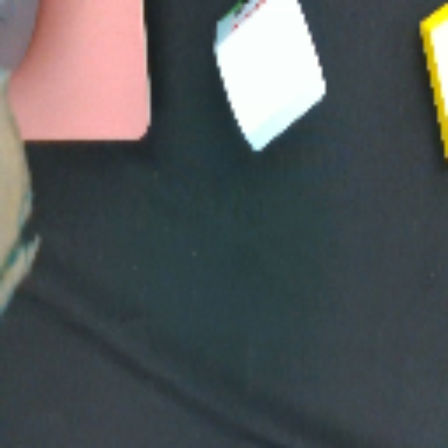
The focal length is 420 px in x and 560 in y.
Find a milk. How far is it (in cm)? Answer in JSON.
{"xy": [271, 71], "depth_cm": 25.3}
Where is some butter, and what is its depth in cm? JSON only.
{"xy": [435, 61], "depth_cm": 30.4}
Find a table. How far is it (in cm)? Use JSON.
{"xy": [229, 299], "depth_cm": 37.1}
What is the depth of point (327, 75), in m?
0.314
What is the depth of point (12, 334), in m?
0.381
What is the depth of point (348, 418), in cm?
41.4
